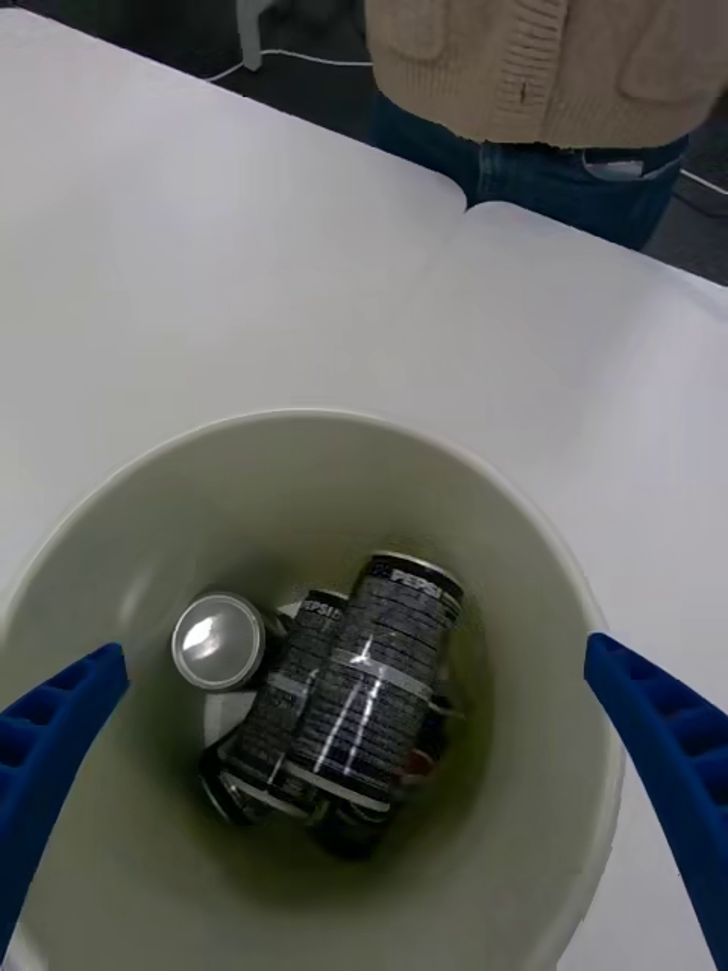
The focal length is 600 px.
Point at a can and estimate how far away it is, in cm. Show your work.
Location: (363, 719)
Edges: (333, 793), (425, 562)
Size in the image = sqrt((425 - 333)^2 + (793 - 562)^2) = 249 px
Actual size ≈ 10.8 cm
Distance = focal length * actual size / size in the image = 600 * 10.8 / 249 = 26.0 cm
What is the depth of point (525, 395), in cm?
50.7
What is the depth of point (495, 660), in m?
0.281
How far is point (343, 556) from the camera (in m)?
0.340
